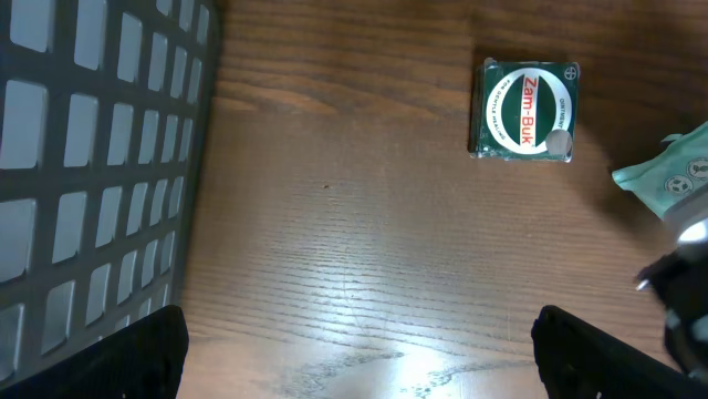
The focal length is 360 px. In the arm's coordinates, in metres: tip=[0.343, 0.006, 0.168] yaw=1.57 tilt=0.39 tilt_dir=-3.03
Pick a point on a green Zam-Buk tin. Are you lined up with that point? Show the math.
Green Zam-Buk tin: pixel (524, 104)
Where the gripper would land: (366, 228)
Error right in the picture ≈ 0.103 m
Error up in the picture ≈ 0.088 m
Picture right, in the arm's axes = (cos(yaw), sin(yaw)) = (cos(1.57), sin(1.57)) = (0.001, 1.000)
Picture up, in the arm's axes = (-sin(yaw), cos(yaw)) = (-1.000, 0.001)
Move = error right · picture right + error up · picture up = 0.103 · (0.001, 1.000) + 0.088 · (-1.000, 0.001) = (-0.088, 0.103) m
New position = tip + move = (0.343, 0.006) + (-0.088, 0.103) = (0.255, 0.109) m
Distance to move = √((-0.088)² + 0.103²) = 0.135 m
Lined up (within 0.02 m)? 0.135 ≥ 0.02, so no
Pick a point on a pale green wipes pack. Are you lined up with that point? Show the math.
Pale green wipes pack: pixel (669, 176)
Where the gripper would land: (366, 228)
Error right in the picture ≈ 0.193 m
Error up in the picture ≈ 0.042 m
Picture right, in the arm's axes = (cos(yaw), sin(yaw)) = (cos(1.57), sin(1.57)) = (0.001, 1.000)
Picture up, in the arm's axes = (-sin(yaw), cos(yaw)) = (-1.000, 0.001)
Move = error right · picture right + error up · picture up = 0.193 · (0.001, 1.000) + 0.042 · (-1.000, 0.001) = (-0.042, 0.193) m
New position = tip + move = (0.343, 0.006) + (-0.042, 0.193) = (0.301, 0.199) m
Distance to move = √((-0.042)² + 0.193²) = 0.198 m
Lined up (within 0.02 m)? 0.198 ≥ 0.02, so no
